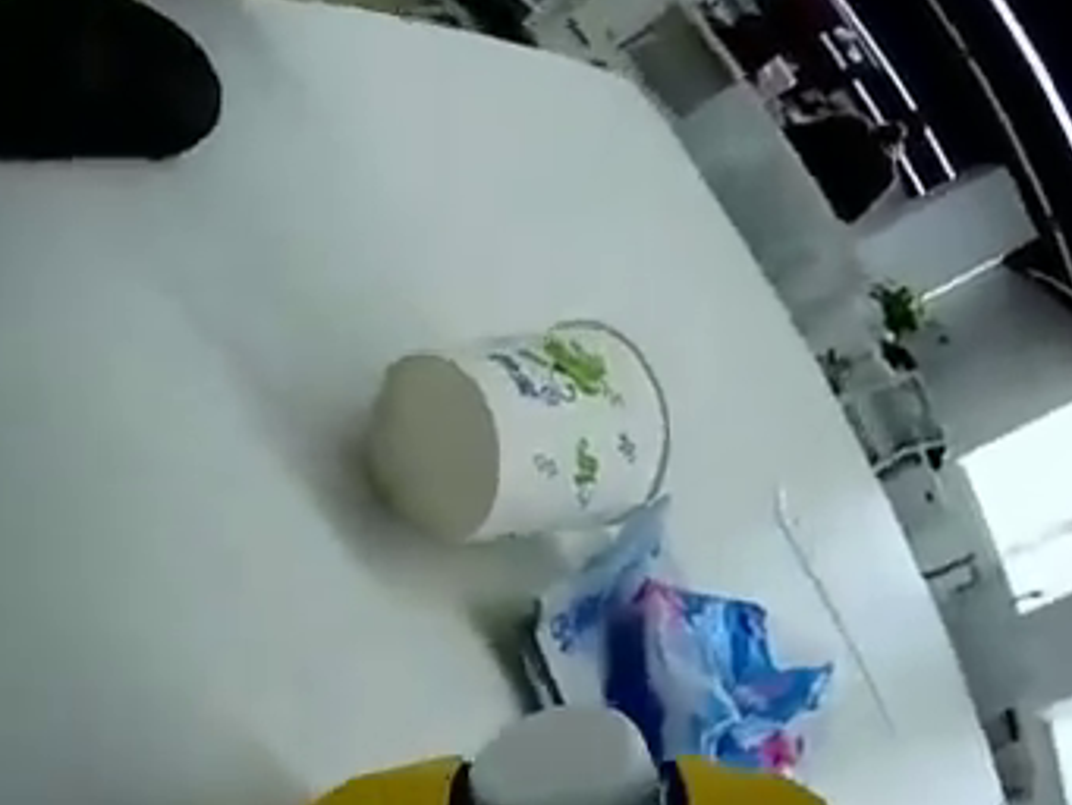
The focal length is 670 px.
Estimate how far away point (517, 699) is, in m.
0.201
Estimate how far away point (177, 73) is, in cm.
15.2
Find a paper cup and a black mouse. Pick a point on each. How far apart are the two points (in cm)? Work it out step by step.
Paper cup: at (520, 432), depth ≈ 16.6 cm
Black mouse: at (133, 70), depth ≈ 13.7 cm
Difference across the image ≈ 15.9 cm
Depth difference = 16.6 − 13.7 = 2.9 cm
Straight-line distance = √(difference across the image² + depth difference²) = √(15.9² + 2.9²) = 16.2 cm
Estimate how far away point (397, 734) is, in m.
0.161
